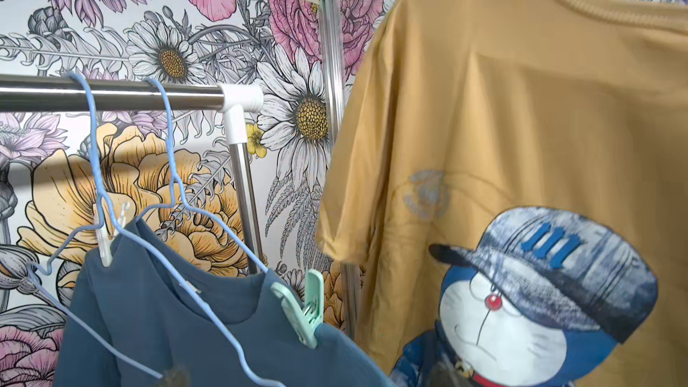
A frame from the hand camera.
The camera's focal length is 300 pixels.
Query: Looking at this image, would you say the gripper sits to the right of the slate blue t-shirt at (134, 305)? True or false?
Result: True.
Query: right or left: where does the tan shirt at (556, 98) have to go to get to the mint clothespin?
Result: Left.
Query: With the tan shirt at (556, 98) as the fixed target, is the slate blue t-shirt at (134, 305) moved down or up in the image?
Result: Up.
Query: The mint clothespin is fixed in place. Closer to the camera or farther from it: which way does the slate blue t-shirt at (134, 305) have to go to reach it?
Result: Closer.
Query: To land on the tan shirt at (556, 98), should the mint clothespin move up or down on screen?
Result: Up.
